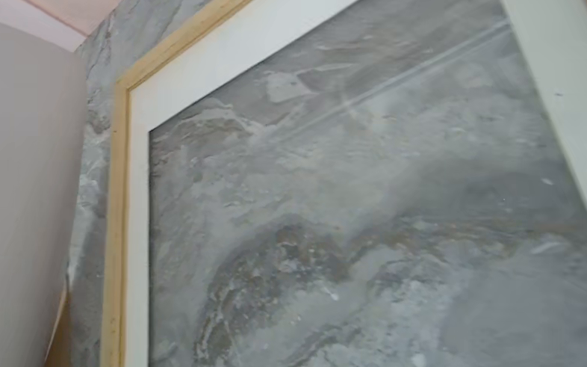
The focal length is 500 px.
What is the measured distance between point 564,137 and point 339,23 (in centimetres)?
13.3

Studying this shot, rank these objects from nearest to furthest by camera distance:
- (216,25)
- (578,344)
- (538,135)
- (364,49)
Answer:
(578,344) → (538,135) → (364,49) → (216,25)

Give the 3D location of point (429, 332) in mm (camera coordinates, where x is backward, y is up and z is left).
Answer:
(-248, -58, -52)

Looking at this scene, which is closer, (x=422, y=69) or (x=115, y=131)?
(x=422, y=69)

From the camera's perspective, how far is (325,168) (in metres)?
0.298

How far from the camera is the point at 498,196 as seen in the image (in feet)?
0.800

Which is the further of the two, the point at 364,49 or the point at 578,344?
the point at 364,49

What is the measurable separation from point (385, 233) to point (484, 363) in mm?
62

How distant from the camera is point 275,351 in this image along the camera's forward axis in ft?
0.951

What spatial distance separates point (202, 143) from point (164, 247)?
78mm

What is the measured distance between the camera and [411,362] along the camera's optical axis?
24.9 centimetres

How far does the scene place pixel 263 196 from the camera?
1.050 ft

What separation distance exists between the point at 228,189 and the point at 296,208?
5.8 centimetres

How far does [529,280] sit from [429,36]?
116 millimetres

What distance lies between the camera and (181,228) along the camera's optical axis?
14.19 inches

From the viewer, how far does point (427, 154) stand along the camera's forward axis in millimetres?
266

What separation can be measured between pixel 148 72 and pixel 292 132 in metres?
0.170

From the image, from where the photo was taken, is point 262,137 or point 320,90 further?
point 262,137

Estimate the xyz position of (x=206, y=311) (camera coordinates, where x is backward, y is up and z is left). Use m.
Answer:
(-0.327, -0.076, 0.058)

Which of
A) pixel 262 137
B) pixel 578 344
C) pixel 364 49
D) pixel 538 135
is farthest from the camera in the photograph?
pixel 262 137

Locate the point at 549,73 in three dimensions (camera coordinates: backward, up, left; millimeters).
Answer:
(-243, 45, -100)

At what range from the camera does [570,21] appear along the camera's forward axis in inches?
9.57

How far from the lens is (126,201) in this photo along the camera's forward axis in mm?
405
